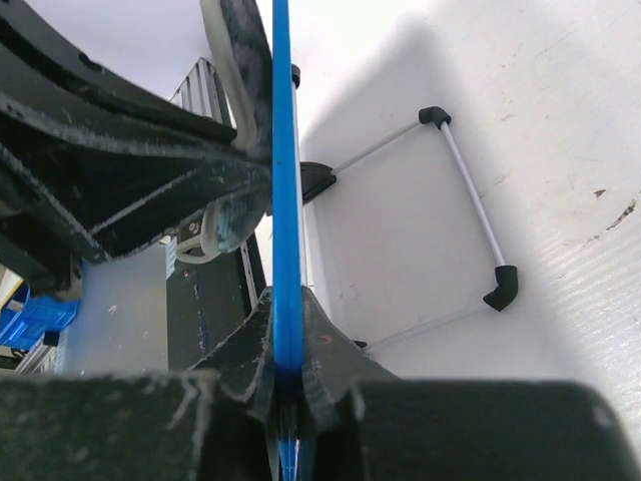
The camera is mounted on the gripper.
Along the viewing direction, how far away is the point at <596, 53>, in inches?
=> It's about 9.9 in away.
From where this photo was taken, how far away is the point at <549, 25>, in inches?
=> The depth is 11.0 in.
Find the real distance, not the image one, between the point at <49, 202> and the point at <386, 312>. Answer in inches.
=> Best guess: 8.2 in.
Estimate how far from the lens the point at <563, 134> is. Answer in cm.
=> About 24.8 cm.
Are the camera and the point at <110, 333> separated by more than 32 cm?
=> Yes.
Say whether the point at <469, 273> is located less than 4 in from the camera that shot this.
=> No.
